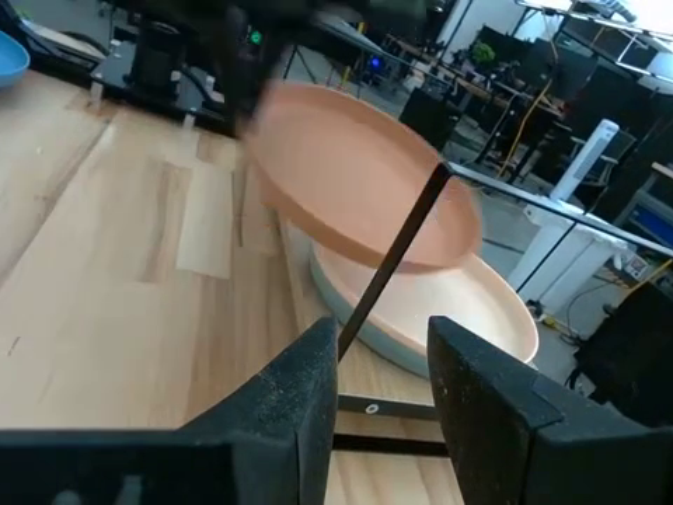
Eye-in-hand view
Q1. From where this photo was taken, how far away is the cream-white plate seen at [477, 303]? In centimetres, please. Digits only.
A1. 37.5

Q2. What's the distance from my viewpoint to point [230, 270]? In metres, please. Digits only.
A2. 0.370

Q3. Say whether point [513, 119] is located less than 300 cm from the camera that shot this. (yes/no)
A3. No

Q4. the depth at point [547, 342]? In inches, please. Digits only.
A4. 93.1

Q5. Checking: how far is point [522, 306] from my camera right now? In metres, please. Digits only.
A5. 0.367

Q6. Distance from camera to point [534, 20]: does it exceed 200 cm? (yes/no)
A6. Yes

